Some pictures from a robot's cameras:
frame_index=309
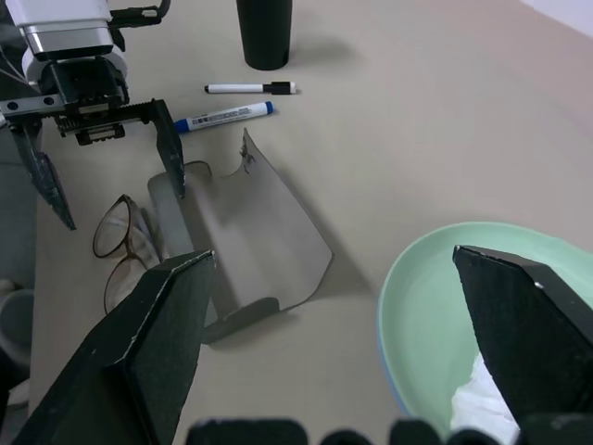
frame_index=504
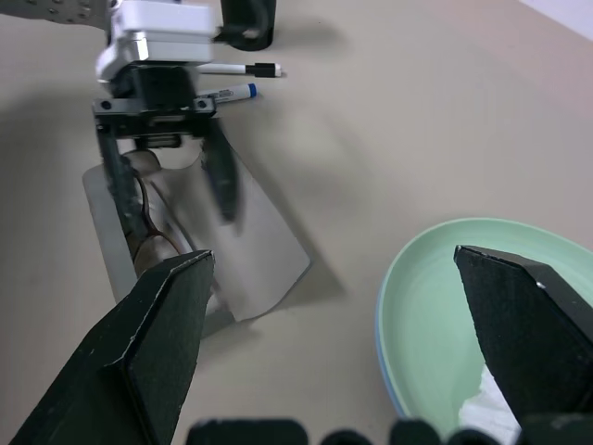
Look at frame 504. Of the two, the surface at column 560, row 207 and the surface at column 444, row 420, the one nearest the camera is the surface at column 444, row 420.
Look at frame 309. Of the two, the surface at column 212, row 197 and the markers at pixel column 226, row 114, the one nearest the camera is the surface at column 212, row 197.
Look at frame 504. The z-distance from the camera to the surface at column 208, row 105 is 24 cm.
